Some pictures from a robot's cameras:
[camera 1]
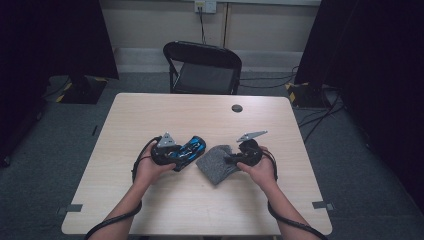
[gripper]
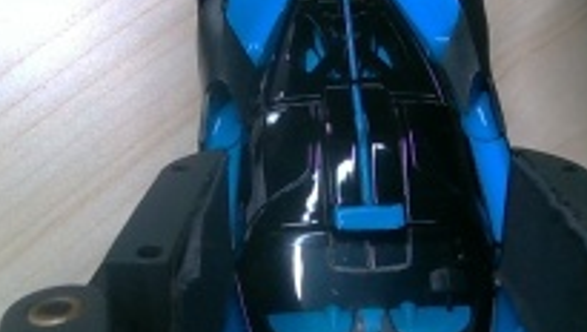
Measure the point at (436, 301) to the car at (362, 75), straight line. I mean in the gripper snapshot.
Straight line: 40 millimetres.
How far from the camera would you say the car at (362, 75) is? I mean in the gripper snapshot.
105 millimetres.
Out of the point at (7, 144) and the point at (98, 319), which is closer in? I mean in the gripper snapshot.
That's the point at (98, 319).
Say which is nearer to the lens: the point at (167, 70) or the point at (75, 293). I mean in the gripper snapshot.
I'd say the point at (75, 293).
